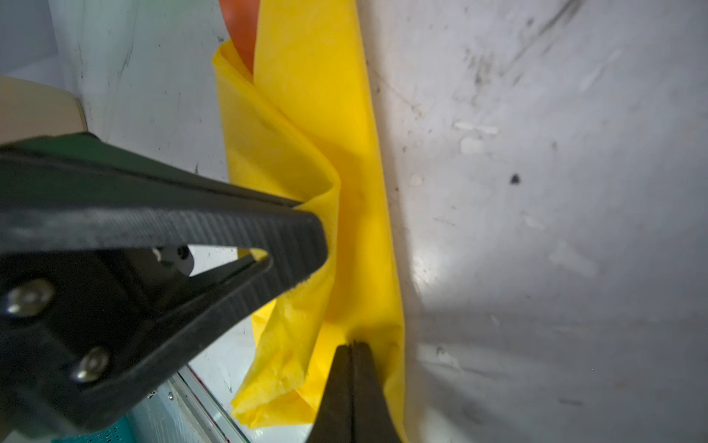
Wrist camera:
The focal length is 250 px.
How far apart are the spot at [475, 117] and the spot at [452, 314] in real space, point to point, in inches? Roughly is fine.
~2 in

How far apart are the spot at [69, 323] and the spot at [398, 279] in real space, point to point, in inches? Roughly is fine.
~3 in

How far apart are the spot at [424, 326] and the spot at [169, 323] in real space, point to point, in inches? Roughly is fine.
~3 in

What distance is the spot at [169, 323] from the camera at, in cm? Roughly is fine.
Somewhere near 7 cm.

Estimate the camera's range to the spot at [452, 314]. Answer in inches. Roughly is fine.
Around 3 in.

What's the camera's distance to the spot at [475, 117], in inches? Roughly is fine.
Around 3 in.

